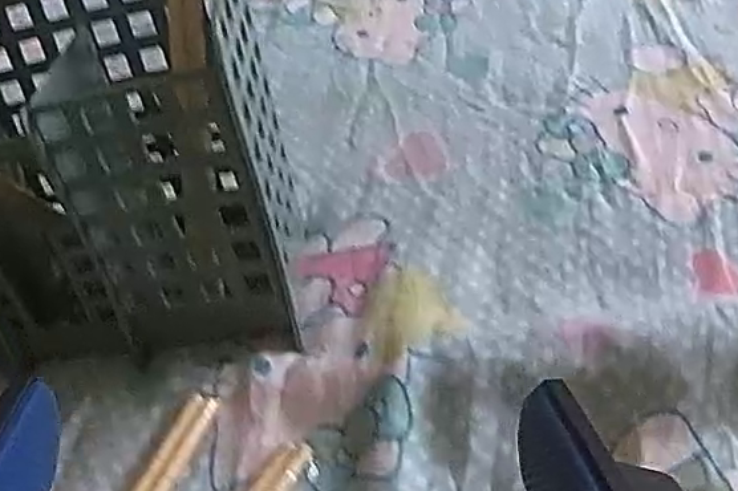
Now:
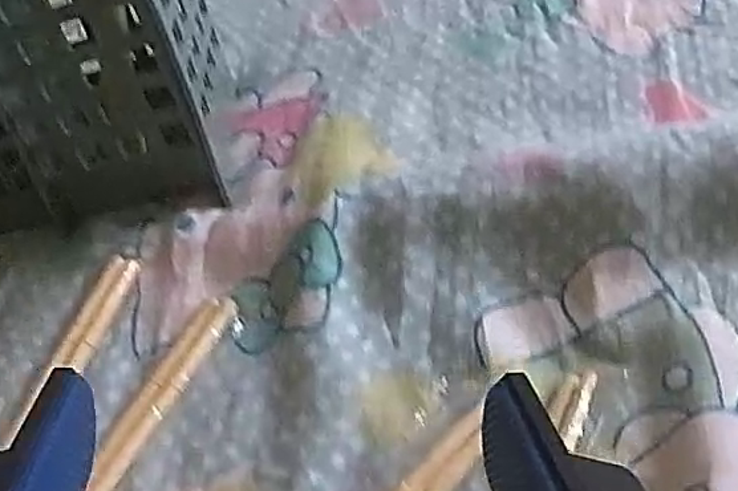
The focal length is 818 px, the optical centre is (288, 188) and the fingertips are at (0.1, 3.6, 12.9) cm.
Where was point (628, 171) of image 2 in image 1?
[677, 346]
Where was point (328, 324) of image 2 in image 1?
[400, 475]
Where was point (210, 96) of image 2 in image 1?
[289, 245]
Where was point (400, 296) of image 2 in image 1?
[465, 452]
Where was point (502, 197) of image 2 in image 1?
[562, 364]
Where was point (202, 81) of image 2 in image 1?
[283, 231]
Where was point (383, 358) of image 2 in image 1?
out of view
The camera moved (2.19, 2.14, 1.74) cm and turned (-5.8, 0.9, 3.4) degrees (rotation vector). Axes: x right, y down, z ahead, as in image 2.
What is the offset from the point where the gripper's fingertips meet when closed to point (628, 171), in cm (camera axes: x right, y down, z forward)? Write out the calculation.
In image 1: (677, 346)
Lens distortion: too large to triangulate
Estimated depth: about 20.6 cm
Right of the camera: about 9.1 cm
Down from the camera: about -0.4 cm
From the fingertips = (right, down, depth) - fingertips = (9.1, -0.4, 20.6) - (0.1, 3.6, 12.9) = (9.0, -4.0, 7.7) cm
Between the fingers? no
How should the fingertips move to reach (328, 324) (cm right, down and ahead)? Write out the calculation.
In image 1: (400, 475)
Lens distortion: too large to triangulate
Estimated depth: about 21.2 cm
Right of the camera = (x - centre x) * depth / focal length = (328 - 288) * 21.2 / 818 = 1.0 cm
Down from the camera = (y - centre y) * depth / focal length = (324 - 188) * 21.2 / 818 = 3.5 cm
From the fingertips = (right, down, depth) - fingertips = (1.0, 3.5, 21.2) - (0.1, 3.6, 12.9) = (0.9, -0.1, 8.3) cm
Between the fingers? no
